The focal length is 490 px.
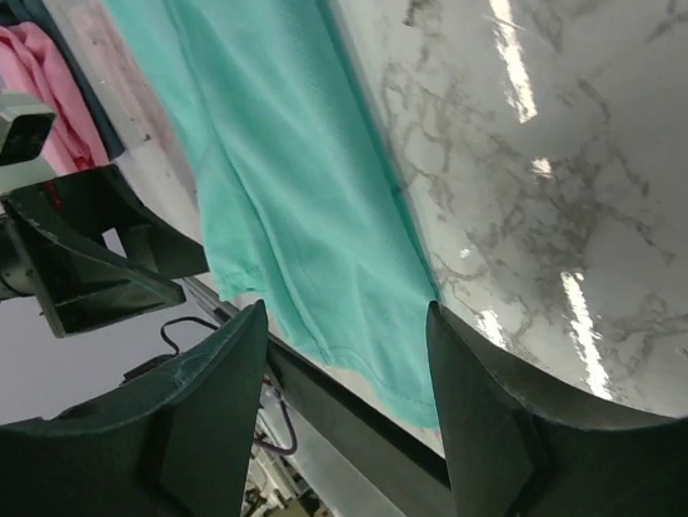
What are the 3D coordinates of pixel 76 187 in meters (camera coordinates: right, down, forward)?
(-0.200, -0.054, 0.366)

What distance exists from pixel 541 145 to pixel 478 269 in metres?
0.054

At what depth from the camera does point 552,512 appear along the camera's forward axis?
0.062m

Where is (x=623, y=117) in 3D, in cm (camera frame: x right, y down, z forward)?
(5.3, -2.7, 9.1)

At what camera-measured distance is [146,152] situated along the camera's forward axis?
50.5 cm

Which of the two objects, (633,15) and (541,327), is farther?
(541,327)

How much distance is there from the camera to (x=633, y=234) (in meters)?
0.103

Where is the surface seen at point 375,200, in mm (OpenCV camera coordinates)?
(11, -20, 168)

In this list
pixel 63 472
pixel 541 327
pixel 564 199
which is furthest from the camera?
pixel 541 327

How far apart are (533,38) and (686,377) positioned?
0.279 ft

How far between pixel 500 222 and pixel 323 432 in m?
0.443

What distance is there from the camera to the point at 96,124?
23.75 inches

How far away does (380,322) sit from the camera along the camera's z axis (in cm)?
21.6

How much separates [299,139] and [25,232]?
0.225 meters

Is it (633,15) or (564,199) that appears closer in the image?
(633,15)

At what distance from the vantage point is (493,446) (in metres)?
0.082

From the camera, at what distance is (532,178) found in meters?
0.117

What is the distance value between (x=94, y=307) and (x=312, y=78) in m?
0.255

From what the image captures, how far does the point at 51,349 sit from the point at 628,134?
0.906 metres

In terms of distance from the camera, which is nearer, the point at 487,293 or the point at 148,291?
the point at 487,293

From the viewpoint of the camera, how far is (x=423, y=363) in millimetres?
200

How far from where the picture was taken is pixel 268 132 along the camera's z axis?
19.5 cm

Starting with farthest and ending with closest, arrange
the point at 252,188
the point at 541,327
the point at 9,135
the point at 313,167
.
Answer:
the point at 9,135
the point at 252,188
the point at 313,167
the point at 541,327
